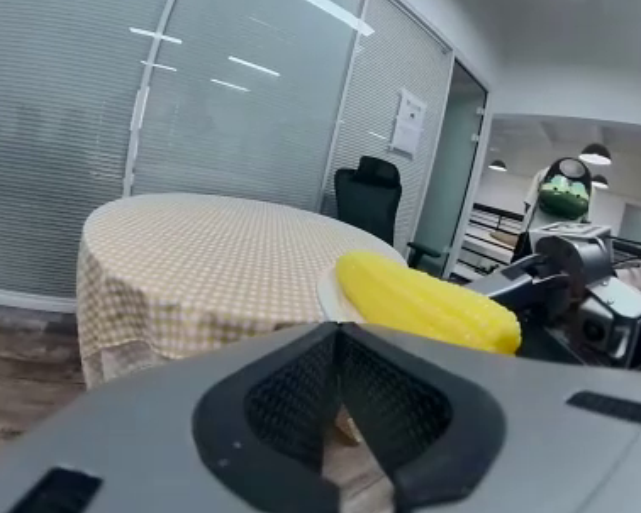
viewer distance to the table at <209, 251>: 1.8 feet.
lens-to-surface at <370, 134> distance: 5.0 feet.
the surface at <282, 95> camera distance: 3.8 feet.
the surface at <497, 110> depth: 7.0 feet.
far object the surface at <177, 143> vs the surface at <412, 0>: The surface at <412, 0>.
the surface at <431, 110> vs the surface at <311, 158> nearer: The surface at <311, 158>.
the surface at <431, 110> distance from the table at <209, 251>: 6.5 feet.
